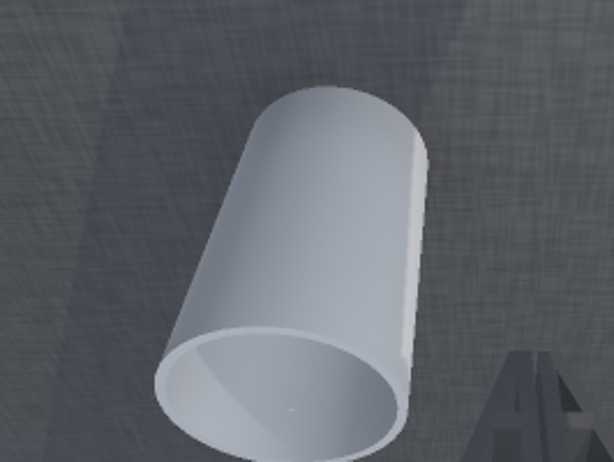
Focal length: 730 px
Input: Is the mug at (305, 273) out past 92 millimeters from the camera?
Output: Yes.
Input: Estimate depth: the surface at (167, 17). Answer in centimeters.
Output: 27.3 centimeters.
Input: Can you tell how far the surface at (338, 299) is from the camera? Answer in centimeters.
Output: 21.3 centimeters.
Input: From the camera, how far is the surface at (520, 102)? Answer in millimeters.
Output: 270 millimeters.
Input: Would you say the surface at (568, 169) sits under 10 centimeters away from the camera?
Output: No.
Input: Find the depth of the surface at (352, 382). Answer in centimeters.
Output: 26.8 centimeters.
